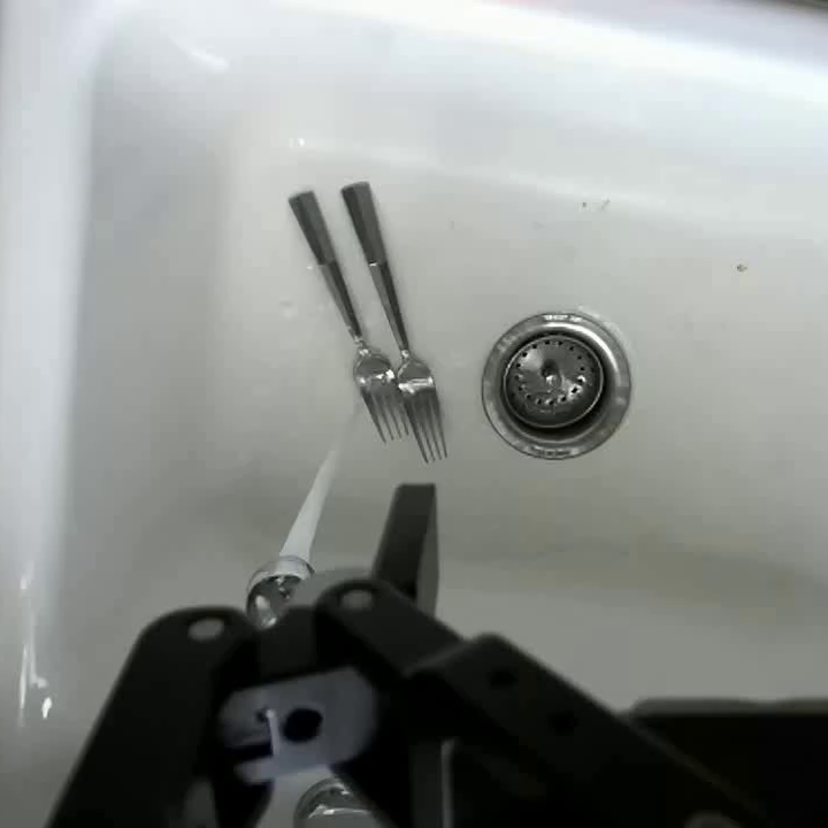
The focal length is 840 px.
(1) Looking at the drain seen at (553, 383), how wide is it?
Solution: 11.4 cm
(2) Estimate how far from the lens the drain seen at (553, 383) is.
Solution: 65.2 cm
